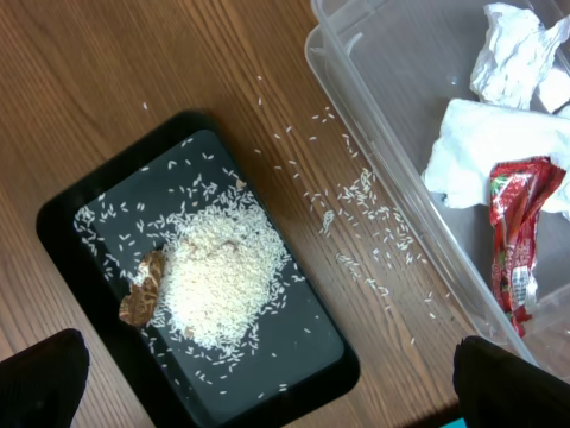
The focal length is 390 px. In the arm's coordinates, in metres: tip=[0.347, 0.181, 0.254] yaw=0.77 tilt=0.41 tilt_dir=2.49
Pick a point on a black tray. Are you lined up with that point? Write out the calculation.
Black tray: at (312, 364)
Spot straight below the gripper: (291, 237)
Error right in the picture ≈ 0.021 m
Error up in the picture ≈ -0.119 m
Picture right, in the arm's axes = (cos(yaw), sin(yaw)) = (cos(0.77), sin(0.77)) = (0.718, 0.696)
Picture up, in the arm's axes = (-sin(yaw), cos(yaw)) = (-0.696, 0.718)
Move = error right × picture right + error up × picture up = 0.021 × (0.718, 0.696) + (-0.119) × (-0.696, 0.718) = (0.098, -0.071) m
Target = tip + move = (0.347, 0.181) + (0.098, -0.071) = (0.445, 0.110) m
Distance to move = √(0.098² + (-0.071)²) = 0.121 m
Lined up (within 0.02 m)? 0.121 ≥ 0.02, so no
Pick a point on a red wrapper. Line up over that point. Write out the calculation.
Red wrapper: at (526, 180)
Spot straight below the gripper: (291, 237)
Error right in the picture ≈ 0.181 m
Error up in the picture ≈ 0.052 m
Picture right, in the arm's axes = (cos(yaw), sin(yaw)) = (cos(0.77), sin(0.77)) = (0.718, 0.696)
Picture up, in the arm's axes = (-sin(yaw), cos(yaw)) = (-0.696, 0.718)
Move = error right × picture right + error up × picture up = 0.181 × (0.718, 0.696) + 0.052 × (-0.696, 0.718) = (0.094, 0.163) m
Target = tip + move = (0.347, 0.181) + (0.094, 0.163) = (0.441, 0.344) m
Distance to move = √(0.094² + 0.163²) = 0.188 m
Lined up before the move (within 0.02 m)? 0.188 ≥ 0.02, so no
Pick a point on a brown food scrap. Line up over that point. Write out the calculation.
Brown food scrap: at (138, 303)
Spot straight below the gripper: (291, 237)
Error right in the picture ≈ -0.138 m
Error up in the picture ≈ -0.060 m
Picture right, in the arm's axes = (cos(yaw), sin(yaw)) = (cos(0.77), sin(0.77)) = (0.718, 0.696)
Picture up, in the arm's axes = (-sin(yaw), cos(yaw)) = (-0.696, 0.718)
Move = error right × picture right + error up × picture up = -0.138 × (0.718, 0.696) + (-0.060) × (-0.696, 0.718) = (-0.057, -0.139) m
Target = tip + move = (0.347, 0.181) + (-0.057, -0.139) = (0.290, 0.042) m
Distance to move = √((-0.057)² + (-0.139)²) = 0.150 m
Lined up before the move (within 0.02 m)? 0.150 ≥ 0.02, so no
